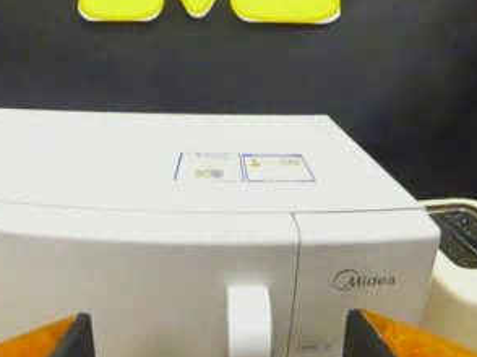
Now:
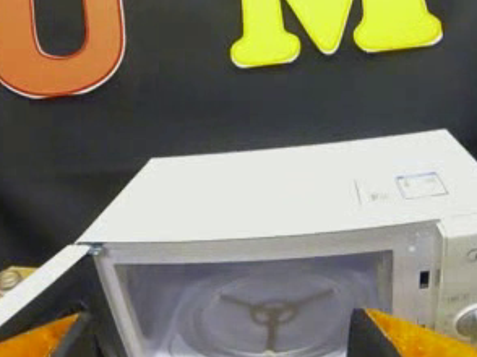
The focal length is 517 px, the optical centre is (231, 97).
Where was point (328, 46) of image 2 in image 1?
[198, 7]
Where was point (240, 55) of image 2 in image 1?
[90, 6]
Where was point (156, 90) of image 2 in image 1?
out of view
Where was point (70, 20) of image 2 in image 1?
out of view
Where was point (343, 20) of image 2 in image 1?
out of view
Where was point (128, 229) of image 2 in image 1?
out of view
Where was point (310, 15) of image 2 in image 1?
out of view
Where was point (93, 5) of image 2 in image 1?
out of view
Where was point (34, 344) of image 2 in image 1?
on the gripper
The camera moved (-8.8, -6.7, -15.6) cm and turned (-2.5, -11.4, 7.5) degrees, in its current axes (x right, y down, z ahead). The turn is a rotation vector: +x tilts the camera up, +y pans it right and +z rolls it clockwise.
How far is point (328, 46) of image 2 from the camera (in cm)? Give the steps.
Match in image 1: (198, 7)
Lens distortion: too large to triangulate
Estimated depth ~ 80.5 cm
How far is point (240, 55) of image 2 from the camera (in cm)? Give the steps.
Match in image 1: (90, 6)
Lens distortion: too large to triangulate
Estimated depth ~ 81.7 cm
